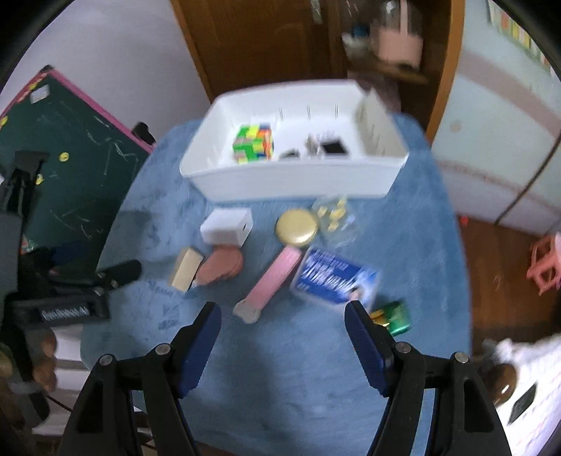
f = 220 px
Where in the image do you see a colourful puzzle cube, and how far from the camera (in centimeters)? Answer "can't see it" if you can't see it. x=253, y=143, 31.0 centimetres
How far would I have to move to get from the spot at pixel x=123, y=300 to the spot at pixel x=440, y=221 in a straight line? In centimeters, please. about 52.4 centimetres
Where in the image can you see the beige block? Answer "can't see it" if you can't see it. x=187, y=268
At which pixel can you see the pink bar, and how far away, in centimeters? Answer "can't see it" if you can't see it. x=272, y=281, 24.7 centimetres
